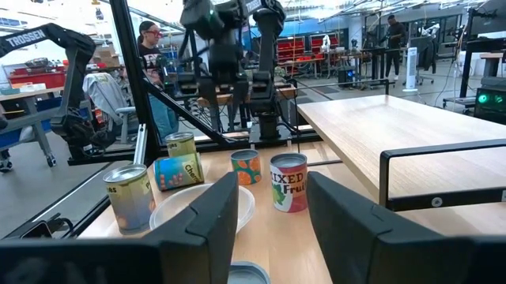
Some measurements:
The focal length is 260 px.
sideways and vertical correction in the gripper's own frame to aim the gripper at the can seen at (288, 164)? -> 5.0 centimeters to the right, then 13.0 centimeters down
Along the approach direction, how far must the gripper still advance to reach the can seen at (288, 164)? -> about 28.9 centimeters
